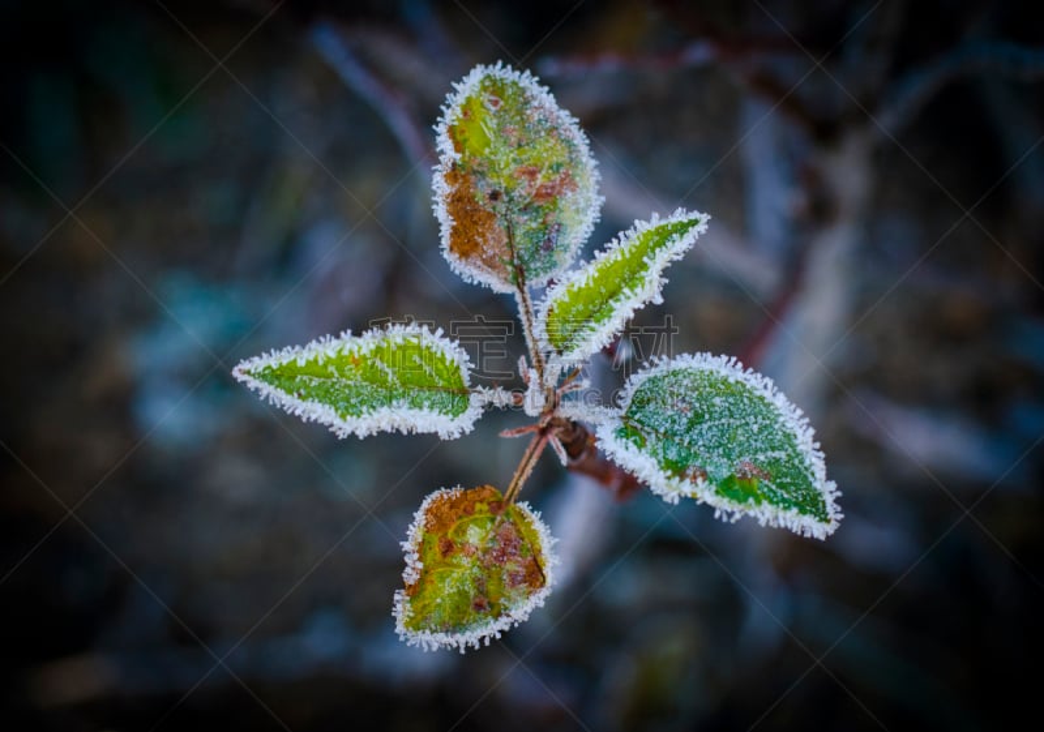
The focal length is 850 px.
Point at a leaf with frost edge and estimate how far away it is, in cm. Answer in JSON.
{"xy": [379, 415], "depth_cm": 10.2}
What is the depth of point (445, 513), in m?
0.109
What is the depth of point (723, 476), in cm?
9.9
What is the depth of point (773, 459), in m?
0.099
